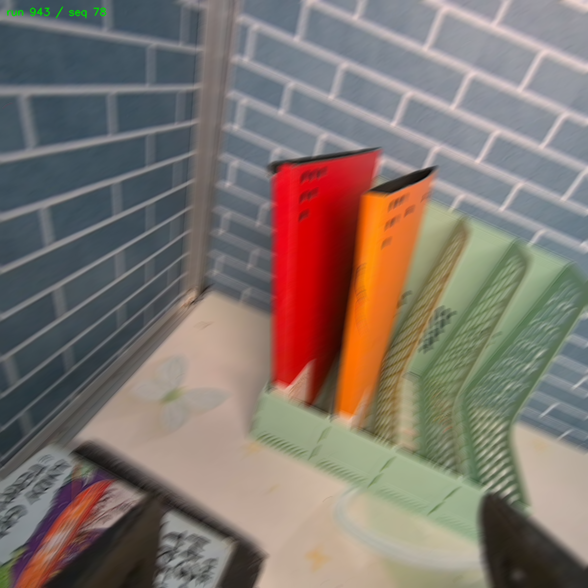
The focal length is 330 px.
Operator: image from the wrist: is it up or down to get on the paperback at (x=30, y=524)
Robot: Down.
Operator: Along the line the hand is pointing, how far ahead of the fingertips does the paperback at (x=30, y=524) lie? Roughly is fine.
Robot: Approximately 10 cm.
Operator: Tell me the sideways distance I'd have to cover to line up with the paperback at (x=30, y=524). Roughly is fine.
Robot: Left: 23 cm.
